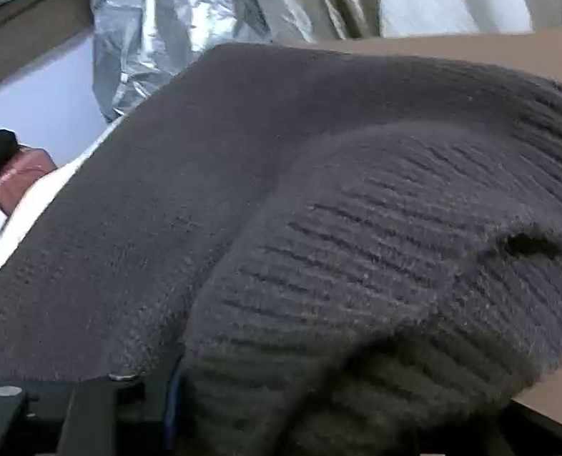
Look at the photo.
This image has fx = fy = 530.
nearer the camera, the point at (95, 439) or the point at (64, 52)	point at (95, 439)
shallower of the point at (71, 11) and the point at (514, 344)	point at (514, 344)
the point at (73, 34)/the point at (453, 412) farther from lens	point at (73, 34)
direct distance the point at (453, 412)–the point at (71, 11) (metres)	1.398
